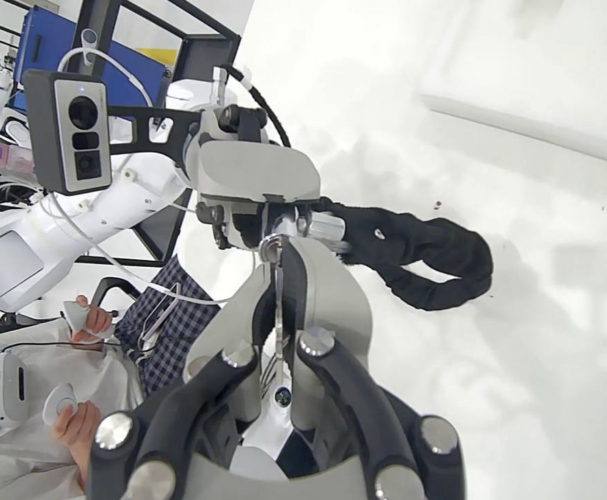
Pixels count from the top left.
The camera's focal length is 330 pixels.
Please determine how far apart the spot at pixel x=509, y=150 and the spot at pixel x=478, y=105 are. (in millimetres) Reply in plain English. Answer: The distance separating the spot at pixel x=509, y=150 and the spot at pixel x=478, y=105 is roughly 55 mm.
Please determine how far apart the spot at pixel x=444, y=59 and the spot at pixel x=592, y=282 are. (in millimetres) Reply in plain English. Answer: The distance separating the spot at pixel x=444, y=59 and the spot at pixel x=592, y=282 is roughly 240 mm.
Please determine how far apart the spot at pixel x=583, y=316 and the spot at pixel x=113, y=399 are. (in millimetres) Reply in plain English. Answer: The distance separating the spot at pixel x=583, y=316 and the spot at pixel x=113, y=399 is roughly 834 mm.
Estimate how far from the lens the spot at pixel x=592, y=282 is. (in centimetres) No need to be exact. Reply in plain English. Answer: The depth of the spot at pixel x=592, y=282 is 27 cm.
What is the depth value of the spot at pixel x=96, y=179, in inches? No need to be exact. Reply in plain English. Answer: From where the picture was taken, the spot at pixel x=96, y=179 is about 8 in away.
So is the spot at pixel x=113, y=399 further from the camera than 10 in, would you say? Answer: Yes
